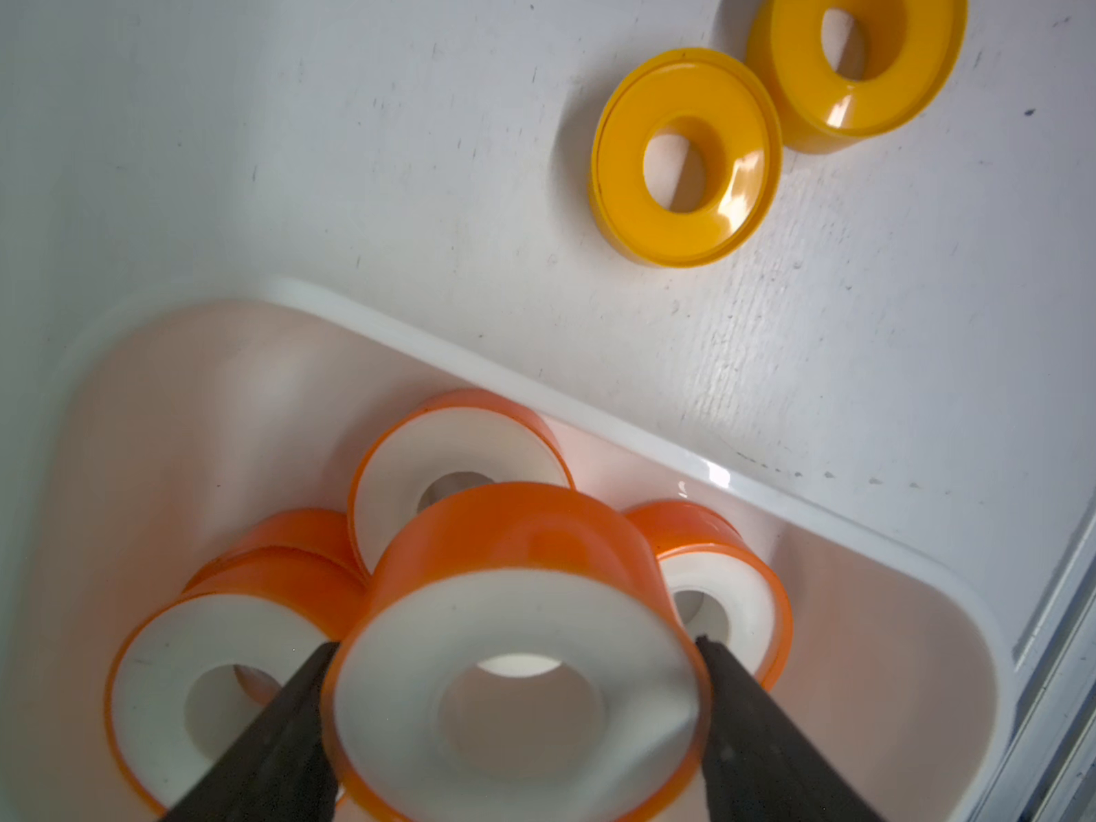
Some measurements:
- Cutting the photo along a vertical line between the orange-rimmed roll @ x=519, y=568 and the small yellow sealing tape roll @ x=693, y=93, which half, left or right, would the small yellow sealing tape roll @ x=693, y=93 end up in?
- right
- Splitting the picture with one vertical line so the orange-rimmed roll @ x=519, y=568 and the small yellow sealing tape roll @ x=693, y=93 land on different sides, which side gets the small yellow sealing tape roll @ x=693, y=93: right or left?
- right
